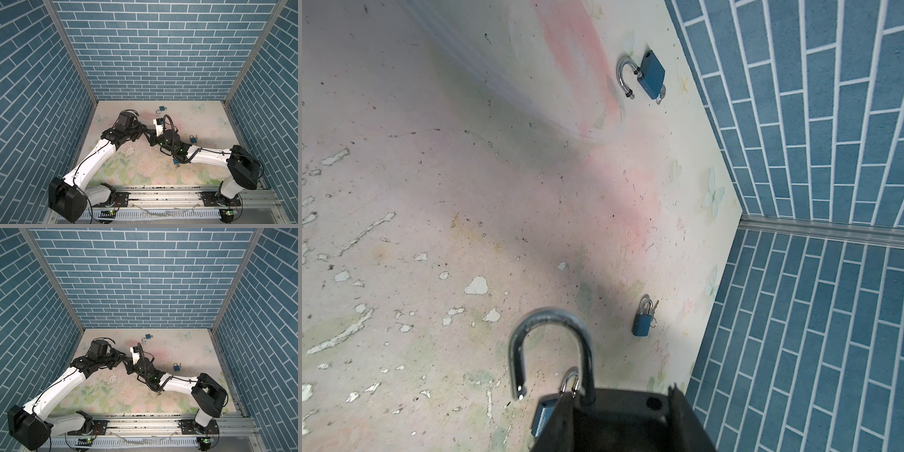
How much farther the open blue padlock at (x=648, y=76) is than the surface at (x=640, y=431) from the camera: 32.3 centimetres.
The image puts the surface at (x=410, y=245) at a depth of 23.1 centimetres.
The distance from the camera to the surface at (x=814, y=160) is 54.1 centimetres.
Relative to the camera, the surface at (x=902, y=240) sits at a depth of 58.2 centimetres.
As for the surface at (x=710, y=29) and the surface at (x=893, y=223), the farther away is the surface at (x=893, y=223).
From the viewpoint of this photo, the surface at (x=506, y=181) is 28.3 centimetres away.
